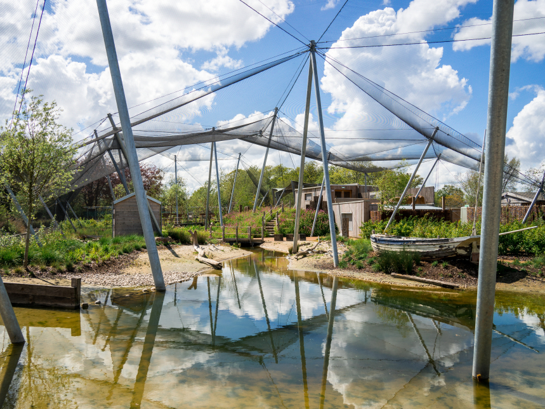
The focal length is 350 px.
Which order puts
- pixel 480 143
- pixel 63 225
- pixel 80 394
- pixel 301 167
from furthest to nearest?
pixel 63 225
pixel 301 167
pixel 480 143
pixel 80 394

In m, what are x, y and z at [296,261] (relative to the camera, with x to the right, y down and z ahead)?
(1.04, 2.49, 15.36)

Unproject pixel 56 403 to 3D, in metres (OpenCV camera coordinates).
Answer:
(-2.43, 2.23, 3.88)

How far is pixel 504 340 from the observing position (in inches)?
250

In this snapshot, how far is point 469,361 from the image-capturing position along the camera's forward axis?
540 centimetres

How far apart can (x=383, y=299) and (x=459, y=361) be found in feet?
12.9

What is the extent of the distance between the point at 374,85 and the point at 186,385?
9929 mm

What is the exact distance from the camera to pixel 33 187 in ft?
32.1

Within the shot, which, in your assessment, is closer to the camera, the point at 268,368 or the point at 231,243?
the point at 268,368

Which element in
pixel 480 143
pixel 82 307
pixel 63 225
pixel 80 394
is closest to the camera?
pixel 80 394

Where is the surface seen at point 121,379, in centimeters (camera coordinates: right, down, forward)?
(-198, 229, 457)

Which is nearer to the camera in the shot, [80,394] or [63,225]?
[80,394]

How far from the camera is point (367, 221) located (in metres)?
18.2

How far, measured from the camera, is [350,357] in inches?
219

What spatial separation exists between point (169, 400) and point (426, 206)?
2213 centimetres

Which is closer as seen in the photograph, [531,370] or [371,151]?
[531,370]

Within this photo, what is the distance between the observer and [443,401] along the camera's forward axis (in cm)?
423

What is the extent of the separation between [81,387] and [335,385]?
3193mm

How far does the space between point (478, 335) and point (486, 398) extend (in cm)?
80

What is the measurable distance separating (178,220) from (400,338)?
27.3 meters

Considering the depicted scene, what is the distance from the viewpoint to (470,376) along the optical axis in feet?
16.0

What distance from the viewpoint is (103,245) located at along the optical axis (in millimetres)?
12710

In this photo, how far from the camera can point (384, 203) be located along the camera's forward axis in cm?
1984
